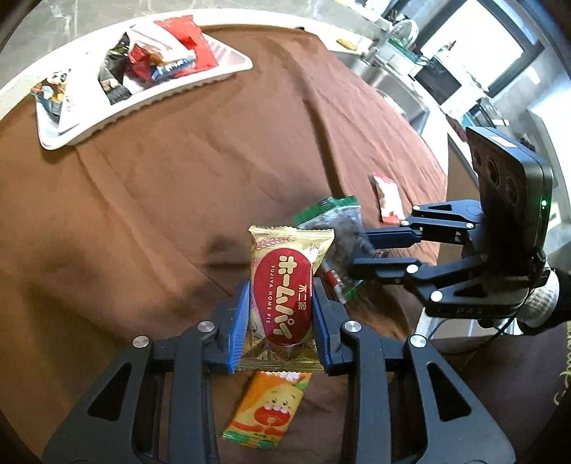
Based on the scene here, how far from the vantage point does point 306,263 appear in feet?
0.361

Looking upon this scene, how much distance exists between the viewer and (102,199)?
0.138 m

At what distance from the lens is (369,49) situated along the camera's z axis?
86.2 centimetres

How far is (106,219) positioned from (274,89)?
11.07 inches

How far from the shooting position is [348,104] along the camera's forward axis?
36.3 cm

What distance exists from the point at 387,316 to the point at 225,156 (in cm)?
24.0

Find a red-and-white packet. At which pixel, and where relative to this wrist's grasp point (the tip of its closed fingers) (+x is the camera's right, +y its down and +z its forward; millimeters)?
(388,199), offset (152, -75, 152)

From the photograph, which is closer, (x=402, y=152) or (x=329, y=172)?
(x=329, y=172)

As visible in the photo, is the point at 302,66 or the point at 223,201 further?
the point at 302,66

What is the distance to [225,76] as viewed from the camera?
0.242 meters

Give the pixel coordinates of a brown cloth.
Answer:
[177,186]

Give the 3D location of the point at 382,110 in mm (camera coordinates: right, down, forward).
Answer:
(247, -286, 440)

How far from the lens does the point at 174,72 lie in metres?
0.208

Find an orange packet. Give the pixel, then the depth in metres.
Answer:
(266, 410), 0.122 metres

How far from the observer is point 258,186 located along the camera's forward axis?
0.208m

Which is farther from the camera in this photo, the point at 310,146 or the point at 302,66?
the point at 302,66

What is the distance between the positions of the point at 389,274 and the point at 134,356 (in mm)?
156

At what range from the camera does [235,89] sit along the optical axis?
0.832ft

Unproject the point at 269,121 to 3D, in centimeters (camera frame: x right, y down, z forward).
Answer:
(-1.3, -13.1, 24.8)

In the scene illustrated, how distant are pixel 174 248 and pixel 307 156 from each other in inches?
7.02
